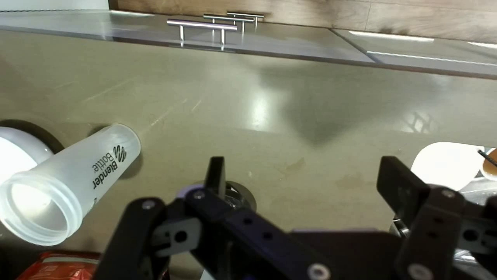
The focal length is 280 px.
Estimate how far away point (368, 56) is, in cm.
49.5
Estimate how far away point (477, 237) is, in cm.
11.3
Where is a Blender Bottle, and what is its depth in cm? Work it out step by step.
Position in the image: (91, 167)
Edges: (56, 153), (87, 214)
Size in the image = √((87 - 56)² + (214 - 153)²) = 68 px
Physical size ≈ 8.7 cm
Distance = focal length · physical size / size in the image = 280 · 8.7 / 68 = 35.8 cm
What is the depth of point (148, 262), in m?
0.09
